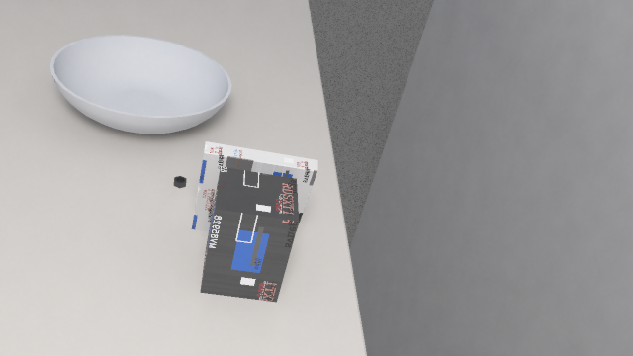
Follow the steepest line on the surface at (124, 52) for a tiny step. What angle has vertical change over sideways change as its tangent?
56°
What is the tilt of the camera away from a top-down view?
57°
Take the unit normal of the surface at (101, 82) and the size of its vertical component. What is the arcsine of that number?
60°
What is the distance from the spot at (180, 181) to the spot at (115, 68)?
0.18 m
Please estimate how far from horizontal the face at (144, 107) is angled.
0°
